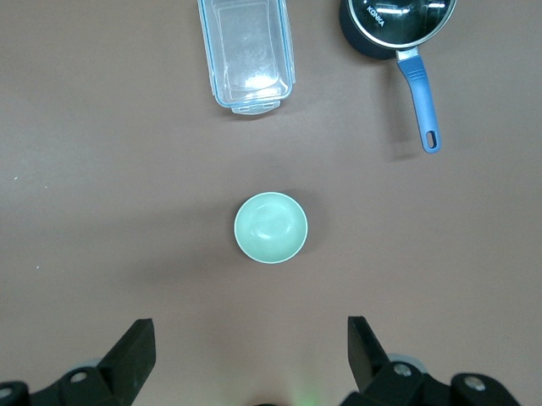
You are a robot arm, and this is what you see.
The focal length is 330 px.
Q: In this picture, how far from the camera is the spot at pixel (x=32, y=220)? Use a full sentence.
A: Relative to the camera, the spot at pixel (x=32, y=220) sits at a depth of 641 millimeters.
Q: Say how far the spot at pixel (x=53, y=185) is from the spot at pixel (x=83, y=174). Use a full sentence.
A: In the real scene, the spot at pixel (x=53, y=185) and the spot at pixel (x=83, y=174) are separated by 63 millimeters, point to point.
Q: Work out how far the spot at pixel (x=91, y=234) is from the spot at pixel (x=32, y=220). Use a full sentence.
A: A straight line from the spot at pixel (x=91, y=234) to the spot at pixel (x=32, y=220) would be 118 millimeters long.
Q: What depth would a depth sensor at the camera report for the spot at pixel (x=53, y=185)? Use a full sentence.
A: In camera coordinates, the spot at pixel (x=53, y=185) has a depth of 630 millimeters.
